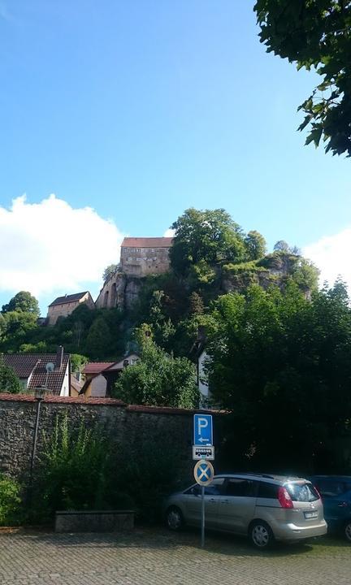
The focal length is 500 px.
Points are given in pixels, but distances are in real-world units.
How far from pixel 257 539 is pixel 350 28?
9.65m

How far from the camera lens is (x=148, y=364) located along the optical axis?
26.4 metres

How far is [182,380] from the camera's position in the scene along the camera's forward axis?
25.3 m

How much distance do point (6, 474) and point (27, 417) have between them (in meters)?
1.53

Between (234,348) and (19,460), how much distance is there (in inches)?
295

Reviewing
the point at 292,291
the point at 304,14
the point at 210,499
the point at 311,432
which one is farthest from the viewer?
the point at 292,291

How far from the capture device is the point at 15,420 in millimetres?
13766

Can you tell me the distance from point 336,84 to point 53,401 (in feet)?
36.6

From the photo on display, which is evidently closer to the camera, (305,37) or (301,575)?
(305,37)

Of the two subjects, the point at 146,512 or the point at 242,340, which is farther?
the point at 242,340

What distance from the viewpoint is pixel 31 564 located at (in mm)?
8578

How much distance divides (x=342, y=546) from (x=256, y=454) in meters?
5.16

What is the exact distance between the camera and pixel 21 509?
12.2 m

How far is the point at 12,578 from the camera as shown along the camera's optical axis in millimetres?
7715

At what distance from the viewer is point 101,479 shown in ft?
40.7

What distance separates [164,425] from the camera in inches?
607

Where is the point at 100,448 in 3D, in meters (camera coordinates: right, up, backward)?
(-2.03, -4.20, -13.48)

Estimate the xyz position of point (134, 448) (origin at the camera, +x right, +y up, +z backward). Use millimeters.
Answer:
(-1211, -4614, -14734)

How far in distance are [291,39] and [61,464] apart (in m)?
11.0

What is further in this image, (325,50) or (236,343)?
(236,343)

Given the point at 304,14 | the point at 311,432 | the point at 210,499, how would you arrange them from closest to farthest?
the point at 304,14 < the point at 210,499 < the point at 311,432

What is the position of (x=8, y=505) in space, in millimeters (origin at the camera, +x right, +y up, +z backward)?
(-4001, -5111, -11969)

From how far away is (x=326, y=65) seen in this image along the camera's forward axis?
610cm
